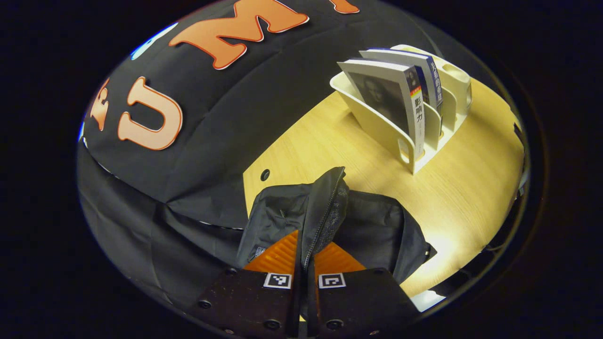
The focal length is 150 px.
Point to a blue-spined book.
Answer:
(431, 75)

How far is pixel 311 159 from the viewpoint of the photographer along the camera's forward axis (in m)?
0.493

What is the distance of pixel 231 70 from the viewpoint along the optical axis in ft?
1.123

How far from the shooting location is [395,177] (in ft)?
0.996

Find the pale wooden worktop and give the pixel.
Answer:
[462,188]

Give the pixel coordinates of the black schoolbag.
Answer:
(377, 230)

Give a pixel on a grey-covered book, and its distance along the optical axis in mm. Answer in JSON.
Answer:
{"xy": [384, 94], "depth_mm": 195}

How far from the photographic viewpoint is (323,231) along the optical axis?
11.6 cm

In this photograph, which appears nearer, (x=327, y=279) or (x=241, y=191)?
(x=327, y=279)

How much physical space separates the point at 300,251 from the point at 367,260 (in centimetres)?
20.5

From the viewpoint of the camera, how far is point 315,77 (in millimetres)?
481

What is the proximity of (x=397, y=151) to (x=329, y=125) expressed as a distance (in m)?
0.296

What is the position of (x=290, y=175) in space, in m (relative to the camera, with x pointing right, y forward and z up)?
(-0.034, 0.523, -0.012)

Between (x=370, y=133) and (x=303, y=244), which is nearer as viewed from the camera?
(x=303, y=244)

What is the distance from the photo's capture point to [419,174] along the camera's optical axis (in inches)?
10.38

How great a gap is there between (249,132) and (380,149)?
503 millimetres

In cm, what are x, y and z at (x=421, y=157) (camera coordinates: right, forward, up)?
(28.1, 26.7, 3.9)

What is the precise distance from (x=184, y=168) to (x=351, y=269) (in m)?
0.795

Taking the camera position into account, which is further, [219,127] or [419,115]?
[219,127]

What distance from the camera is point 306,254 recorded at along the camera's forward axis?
0.315ft

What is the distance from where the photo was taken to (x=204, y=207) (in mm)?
816

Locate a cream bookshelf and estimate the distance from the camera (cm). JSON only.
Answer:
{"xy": [377, 127], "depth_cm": 27.7}
